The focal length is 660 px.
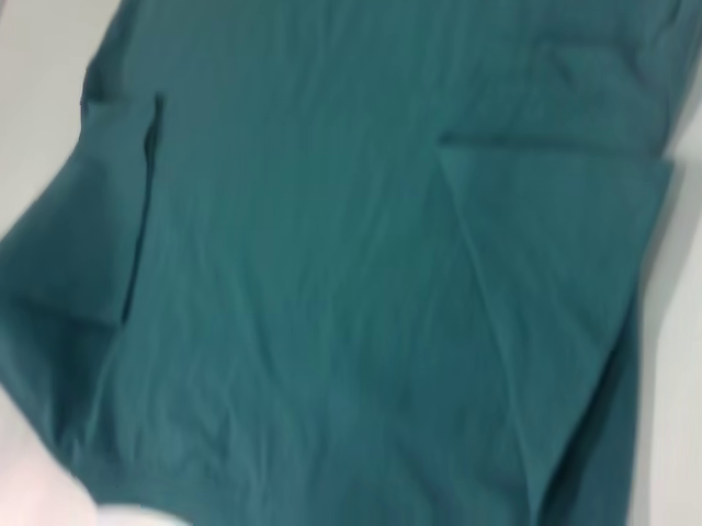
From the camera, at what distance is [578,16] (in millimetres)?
321

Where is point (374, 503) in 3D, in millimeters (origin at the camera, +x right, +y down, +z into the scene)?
(8, 113, 315)

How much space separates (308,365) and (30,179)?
0.424 metres

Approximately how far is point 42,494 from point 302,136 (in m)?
0.323

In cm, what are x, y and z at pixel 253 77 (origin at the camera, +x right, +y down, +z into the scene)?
(-7.3, -13.3, 47.0)

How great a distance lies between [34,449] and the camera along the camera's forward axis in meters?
0.510

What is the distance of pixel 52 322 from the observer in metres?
0.490

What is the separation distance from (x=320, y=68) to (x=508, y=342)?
22.9 centimetres

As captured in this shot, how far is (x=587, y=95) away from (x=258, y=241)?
0.696 feet

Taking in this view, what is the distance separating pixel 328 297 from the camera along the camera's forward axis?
0.369 meters

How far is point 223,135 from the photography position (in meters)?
0.474

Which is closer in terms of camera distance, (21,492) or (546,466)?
(546,466)

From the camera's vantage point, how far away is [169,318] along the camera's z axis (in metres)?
0.450

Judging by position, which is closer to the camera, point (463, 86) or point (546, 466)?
point (546, 466)

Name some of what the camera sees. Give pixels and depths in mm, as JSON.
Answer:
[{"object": "shirt", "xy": [330, 275], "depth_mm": 372}]

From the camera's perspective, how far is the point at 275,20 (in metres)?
0.474

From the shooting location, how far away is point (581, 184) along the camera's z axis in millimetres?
291

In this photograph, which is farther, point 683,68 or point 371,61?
point 371,61
